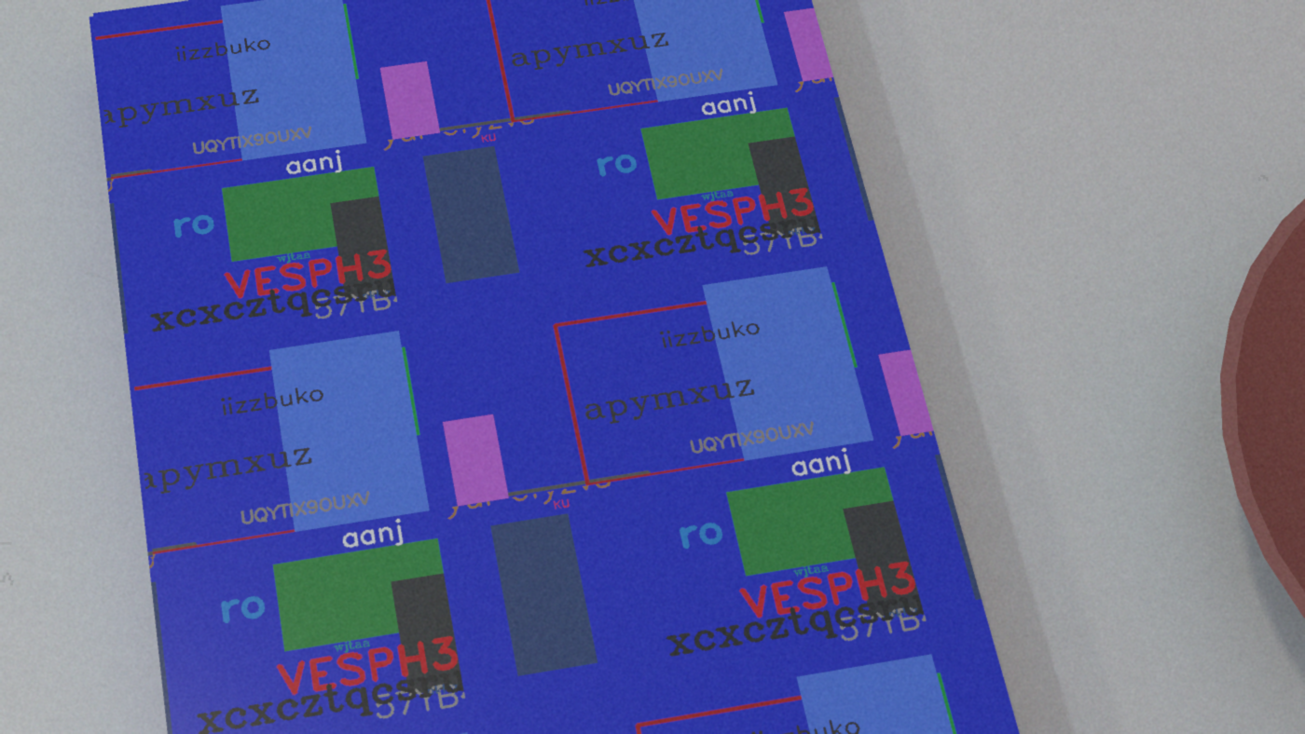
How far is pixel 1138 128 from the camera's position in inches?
22.73

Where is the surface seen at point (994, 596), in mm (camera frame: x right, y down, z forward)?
(66, 45, 519)

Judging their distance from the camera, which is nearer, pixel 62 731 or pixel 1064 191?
pixel 62 731

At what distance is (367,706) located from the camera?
485 millimetres

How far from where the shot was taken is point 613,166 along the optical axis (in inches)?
21.58

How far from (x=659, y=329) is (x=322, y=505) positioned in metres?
0.076

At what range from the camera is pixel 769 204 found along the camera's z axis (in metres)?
0.544

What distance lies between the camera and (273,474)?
50.9 cm

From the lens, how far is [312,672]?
0.489 metres

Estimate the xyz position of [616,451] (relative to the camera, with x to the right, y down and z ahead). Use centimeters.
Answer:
(-0.7, 1.6, 51.4)

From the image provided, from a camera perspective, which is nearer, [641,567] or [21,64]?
[641,567]

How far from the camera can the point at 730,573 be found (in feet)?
1.644

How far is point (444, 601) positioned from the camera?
49.7cm

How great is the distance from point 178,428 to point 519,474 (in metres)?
0.066

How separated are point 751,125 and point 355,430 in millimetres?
107

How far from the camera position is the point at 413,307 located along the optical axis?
529 millimetres

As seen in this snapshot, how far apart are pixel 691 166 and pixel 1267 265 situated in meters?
0.117

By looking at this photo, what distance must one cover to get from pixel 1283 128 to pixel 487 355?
7.25 inches

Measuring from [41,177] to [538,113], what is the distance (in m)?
0.106

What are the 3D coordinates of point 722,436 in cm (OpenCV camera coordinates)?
(1.4, 1.3, 51.6)
